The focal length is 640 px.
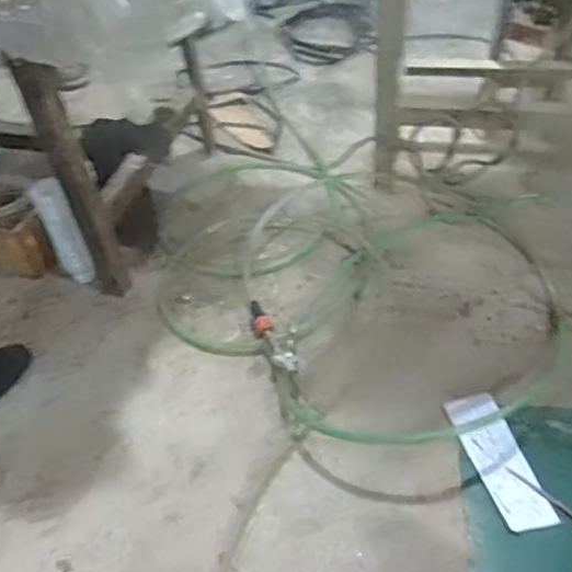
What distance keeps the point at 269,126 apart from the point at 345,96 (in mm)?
211

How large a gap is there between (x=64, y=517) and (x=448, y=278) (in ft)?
2.465

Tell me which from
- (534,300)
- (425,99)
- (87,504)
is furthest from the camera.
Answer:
(425,99)

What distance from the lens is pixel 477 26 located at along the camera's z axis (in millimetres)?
1911

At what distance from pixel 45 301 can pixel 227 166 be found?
0.493 metres

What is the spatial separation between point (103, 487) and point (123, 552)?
108 millimetres

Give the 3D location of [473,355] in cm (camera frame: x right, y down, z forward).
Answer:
(30.3, 11.2, 102.2)

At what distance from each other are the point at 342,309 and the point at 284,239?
269 millimetres

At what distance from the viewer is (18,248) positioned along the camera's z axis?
49.05 inches

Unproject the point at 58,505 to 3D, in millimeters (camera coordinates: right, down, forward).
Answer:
(-322, 311, 903)

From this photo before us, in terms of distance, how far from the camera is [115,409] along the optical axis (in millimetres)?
1010

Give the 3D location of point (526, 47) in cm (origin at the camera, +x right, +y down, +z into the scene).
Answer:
(66.1, -65.5, 174.7)

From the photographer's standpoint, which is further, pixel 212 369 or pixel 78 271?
pixel 78 271

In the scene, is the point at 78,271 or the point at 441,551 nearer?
the point at 441,551

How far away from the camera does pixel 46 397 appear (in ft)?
3.396

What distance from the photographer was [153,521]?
873 millimetres

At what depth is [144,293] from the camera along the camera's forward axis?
3.921 feet

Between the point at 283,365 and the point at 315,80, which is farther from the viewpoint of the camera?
the point at 315,80

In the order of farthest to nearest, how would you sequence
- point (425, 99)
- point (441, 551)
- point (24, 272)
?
point (425, 99)
point (24, 272)
point (441, 551)

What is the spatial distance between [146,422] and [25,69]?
1.760ft

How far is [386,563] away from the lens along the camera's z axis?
805 mm

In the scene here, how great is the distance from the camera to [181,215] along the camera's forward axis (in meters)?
1.410

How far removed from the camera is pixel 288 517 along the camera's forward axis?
853 mm
